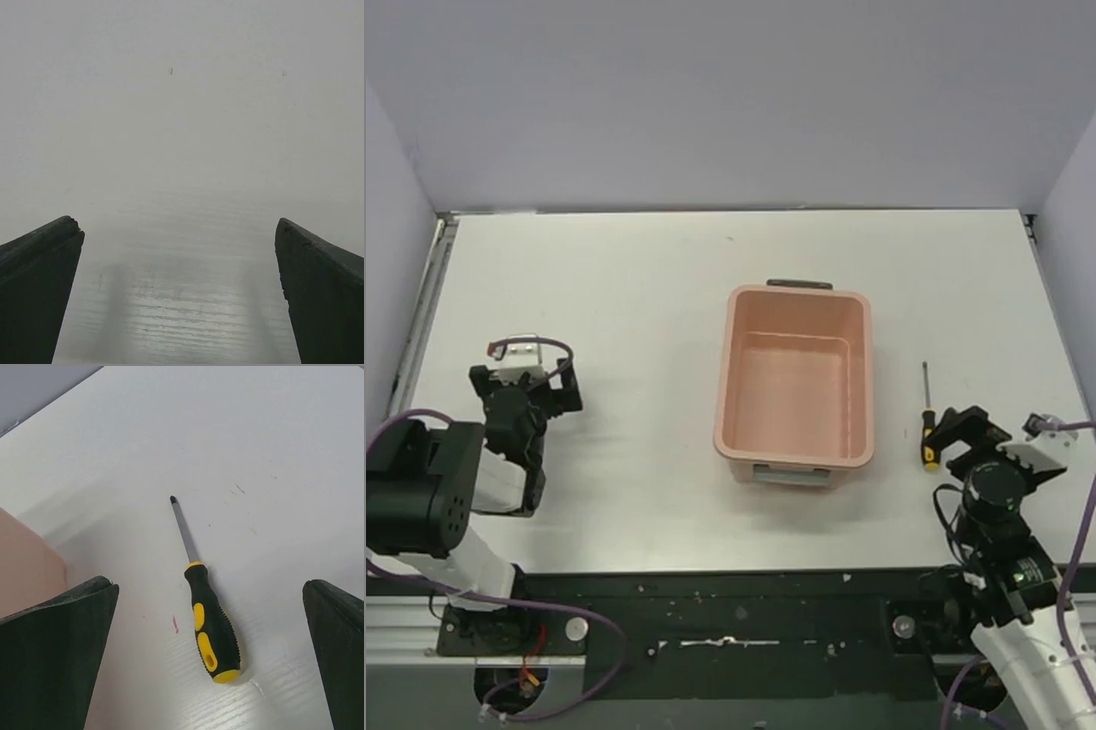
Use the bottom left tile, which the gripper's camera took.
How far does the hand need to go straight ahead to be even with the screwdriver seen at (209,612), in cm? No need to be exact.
3
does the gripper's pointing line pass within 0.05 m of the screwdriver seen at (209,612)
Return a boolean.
false
